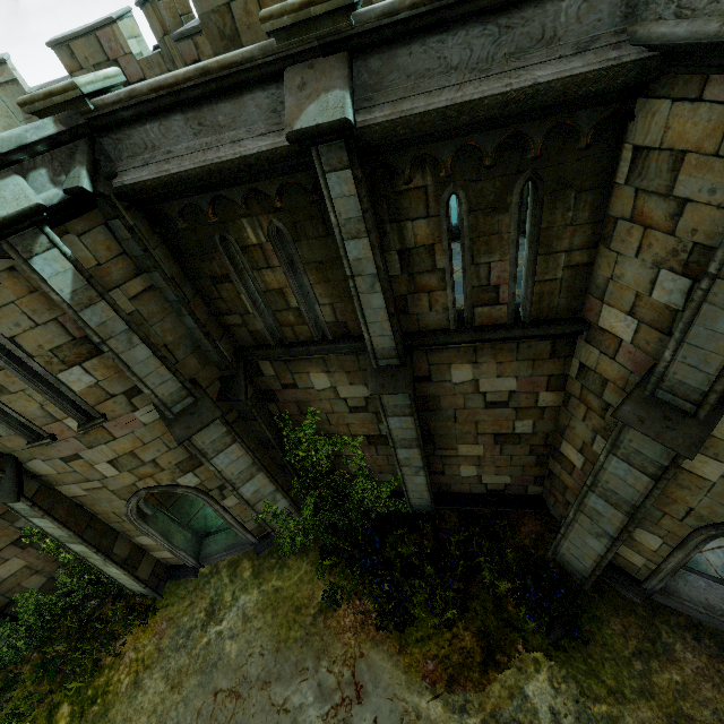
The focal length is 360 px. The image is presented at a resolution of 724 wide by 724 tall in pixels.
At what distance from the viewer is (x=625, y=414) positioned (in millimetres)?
5332

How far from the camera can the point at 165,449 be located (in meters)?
7.88

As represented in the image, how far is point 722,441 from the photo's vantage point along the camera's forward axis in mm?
5031

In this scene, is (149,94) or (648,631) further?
(648,631)

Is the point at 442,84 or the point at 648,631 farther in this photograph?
the point at 648,631

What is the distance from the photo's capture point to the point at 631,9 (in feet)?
11.3

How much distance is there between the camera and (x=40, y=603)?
10.1 meters

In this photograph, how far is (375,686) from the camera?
7.95 m

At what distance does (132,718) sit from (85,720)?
132cm

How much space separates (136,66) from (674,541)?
1672 cm

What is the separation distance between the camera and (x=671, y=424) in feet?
16.3

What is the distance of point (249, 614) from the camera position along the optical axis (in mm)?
9633

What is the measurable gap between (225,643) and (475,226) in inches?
443

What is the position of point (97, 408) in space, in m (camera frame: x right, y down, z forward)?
(-4.93, 0.88, 6.76)

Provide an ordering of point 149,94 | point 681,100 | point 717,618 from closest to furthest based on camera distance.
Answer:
point 681,100 → point 149,94 → point 717,618

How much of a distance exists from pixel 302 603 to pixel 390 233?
9335 mm

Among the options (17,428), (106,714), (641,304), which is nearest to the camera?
(641,304)

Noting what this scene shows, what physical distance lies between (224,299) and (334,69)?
169 inches

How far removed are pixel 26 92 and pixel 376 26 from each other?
1242 cm

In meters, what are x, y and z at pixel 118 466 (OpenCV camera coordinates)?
(-5.17, 2.22, 7.68)

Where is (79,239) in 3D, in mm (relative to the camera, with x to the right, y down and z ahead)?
(-4185, -1820, 5367)

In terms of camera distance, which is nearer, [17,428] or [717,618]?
[17,428]

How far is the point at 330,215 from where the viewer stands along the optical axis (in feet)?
16.3
